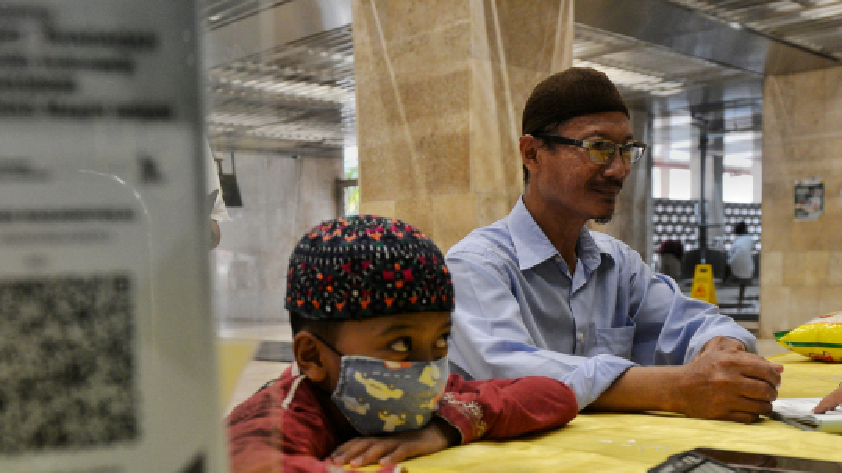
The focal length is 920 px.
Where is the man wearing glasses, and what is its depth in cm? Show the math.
Location: (591, 280)
Edge pixels: (525, 108), (685, 414)
Size in the image = √((685 - 525)² + (414 - 108)²) = 345 px
Real size ≈ 59.5 cm
Depth = focal length · real size / size in the image = 920 · 59.5 / 345 = 158.7 cm
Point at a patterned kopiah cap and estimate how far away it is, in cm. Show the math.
Location: (366, 270)
Edge pixels: (289, 272), (449, 272)
Size in the image = 449 - 289 = 160 px
Real size ≈ 15.5 cm
Depth = focal length · real size / size in the image = 920 · 15.5 / 160 = 89.1 cm
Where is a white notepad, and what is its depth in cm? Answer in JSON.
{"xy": [838, 417], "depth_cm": 108.0}
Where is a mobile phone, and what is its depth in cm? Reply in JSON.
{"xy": [799, 465], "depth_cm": 83.9}
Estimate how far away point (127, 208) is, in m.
0.408
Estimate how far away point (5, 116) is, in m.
0.389
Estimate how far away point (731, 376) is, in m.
1.158
